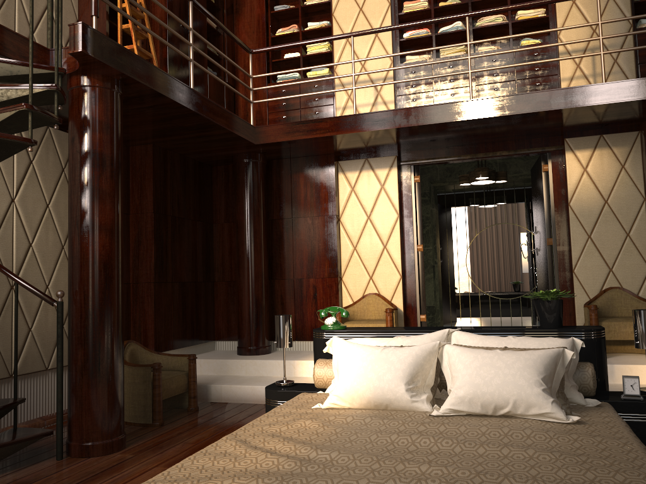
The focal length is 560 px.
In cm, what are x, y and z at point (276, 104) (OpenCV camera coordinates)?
(-49, -145, 590)

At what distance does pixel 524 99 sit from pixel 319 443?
135 inches

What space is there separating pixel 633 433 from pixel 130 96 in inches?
132

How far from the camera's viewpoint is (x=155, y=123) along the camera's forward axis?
433 centimetres

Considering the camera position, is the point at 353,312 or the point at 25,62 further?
the point at 353,312

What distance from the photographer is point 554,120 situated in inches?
181

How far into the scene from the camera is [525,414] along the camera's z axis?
2.15 meters

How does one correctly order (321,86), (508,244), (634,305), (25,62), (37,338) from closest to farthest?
(25,62), (37,338), (634,305), (321,86), (508,244)

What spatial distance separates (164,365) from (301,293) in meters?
1.64

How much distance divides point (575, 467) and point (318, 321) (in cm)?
393

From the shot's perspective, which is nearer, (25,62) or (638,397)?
(638,397)

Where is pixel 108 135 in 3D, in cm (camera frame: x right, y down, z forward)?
(-127, -63, 332)

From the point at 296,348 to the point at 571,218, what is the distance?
2821mm

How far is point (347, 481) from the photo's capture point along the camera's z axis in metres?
1.50

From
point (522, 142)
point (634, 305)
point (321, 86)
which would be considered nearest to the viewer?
point (634, 305)

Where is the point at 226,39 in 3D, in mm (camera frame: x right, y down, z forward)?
(-1021, -2139, 5901)

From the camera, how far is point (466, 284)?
275 inches

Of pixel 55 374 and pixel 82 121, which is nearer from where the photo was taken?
pixel 82 121

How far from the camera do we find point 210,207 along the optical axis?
230 inches

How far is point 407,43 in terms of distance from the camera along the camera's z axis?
5.69m

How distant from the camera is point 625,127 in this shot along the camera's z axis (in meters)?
4.84

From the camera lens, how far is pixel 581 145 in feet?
16.1

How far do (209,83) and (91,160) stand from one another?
2.56 m
